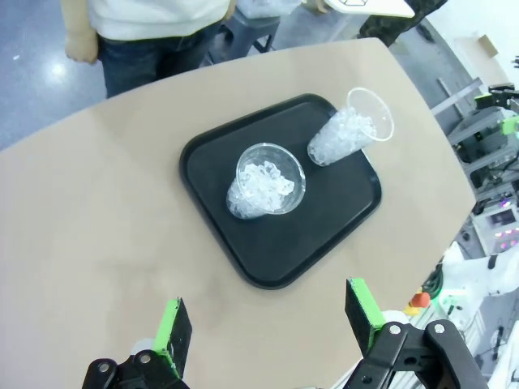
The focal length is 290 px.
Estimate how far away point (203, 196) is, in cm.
43.0
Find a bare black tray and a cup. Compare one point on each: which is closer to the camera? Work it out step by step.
Bare black tray: pixel (272, 249), depth ≈ 45.7 cm
Cup: pixel (362, 123), depth ≈ 40.5 cm
Comparison: 40.5 < 45.7
Closer to the camera: cup
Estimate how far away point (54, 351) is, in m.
0.291
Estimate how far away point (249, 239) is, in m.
0.444
